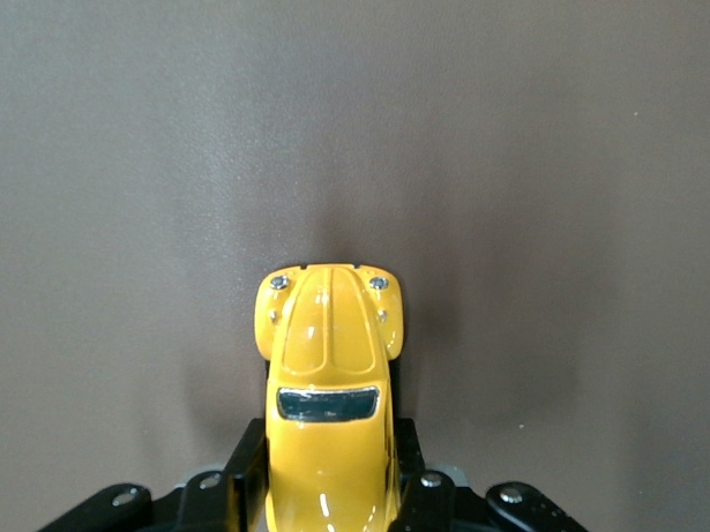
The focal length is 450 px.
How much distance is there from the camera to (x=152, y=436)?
158 millimetres

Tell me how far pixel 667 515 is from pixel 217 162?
0.21 m

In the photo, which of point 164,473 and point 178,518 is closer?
point 178,518

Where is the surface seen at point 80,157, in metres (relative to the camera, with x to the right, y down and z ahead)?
(-0.089, -0.035, 0.146)

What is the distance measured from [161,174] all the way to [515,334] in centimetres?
13.3

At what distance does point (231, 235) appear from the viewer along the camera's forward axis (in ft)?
0.49

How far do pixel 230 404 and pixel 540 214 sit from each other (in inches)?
5.01

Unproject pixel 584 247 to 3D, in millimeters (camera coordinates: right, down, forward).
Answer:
(80, -6, 155)

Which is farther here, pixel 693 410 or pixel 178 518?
pixel 693 410

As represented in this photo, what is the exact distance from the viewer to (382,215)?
0.15 m

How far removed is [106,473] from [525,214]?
0.17 meters

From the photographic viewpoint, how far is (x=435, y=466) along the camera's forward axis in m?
0.15

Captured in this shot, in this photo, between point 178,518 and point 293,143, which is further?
point 293,143

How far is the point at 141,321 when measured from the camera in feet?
0.50

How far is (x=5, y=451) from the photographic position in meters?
0.16

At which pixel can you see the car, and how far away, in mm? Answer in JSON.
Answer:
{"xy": [329, 383], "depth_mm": 128}

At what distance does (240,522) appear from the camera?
12.1cm

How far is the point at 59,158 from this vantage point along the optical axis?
146 millimetres
